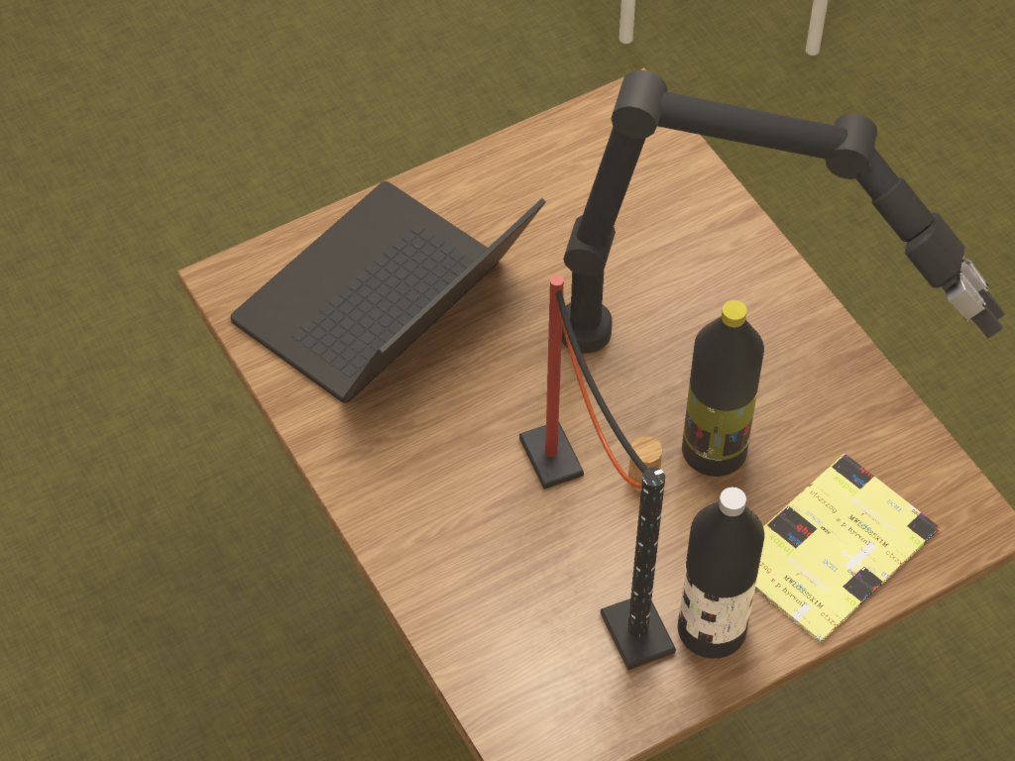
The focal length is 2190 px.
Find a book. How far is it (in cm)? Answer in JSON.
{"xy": [837, 546], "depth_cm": 283.7}
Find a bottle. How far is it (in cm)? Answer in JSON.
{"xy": [720, 576], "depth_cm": 258.5}
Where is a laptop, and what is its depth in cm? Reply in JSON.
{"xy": [369, 289], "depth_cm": 307.1}
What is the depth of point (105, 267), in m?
4.126
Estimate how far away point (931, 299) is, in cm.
408.4
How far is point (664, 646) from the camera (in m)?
2.746
